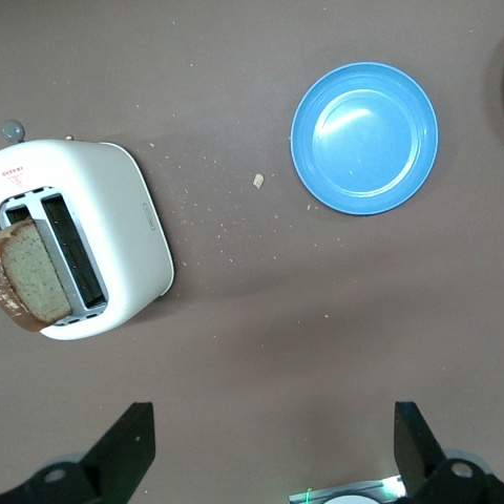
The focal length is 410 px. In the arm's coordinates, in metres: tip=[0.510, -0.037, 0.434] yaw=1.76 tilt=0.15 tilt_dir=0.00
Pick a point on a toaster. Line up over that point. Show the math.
Toaster: pixel (82, 189)
Where the gripper would land: (303, 227)
Gap right in the picture: about -0.229 m
Gap up in the picture: about 0.072 m
Picture right, in the arm's axes = (cos(yaw), sin(yaw)) = (cos(1.76), sin(1.76)) = (-0.188, 0.982)
Picture up, in the arm's axes = (-sin(yaw), cos(yaw)) = (-0.982, -0.188)
Move = gap right * picture right + gap up * picture up = -0.229 * (-0.188, 0.982) + 0.072 * (-0.982, -0.188) = (-0.028, -0.238) m
New position = tip + move = (0.510, -0.037) + (-0.028, -0.238) = (0.482, -0.275) m
Length of the move = sqrt((-0.028)^2 + (-0.238)^2) = 0.240 m
Lined up already (within 0.02 m)? 0.240 >= 0.02, so no
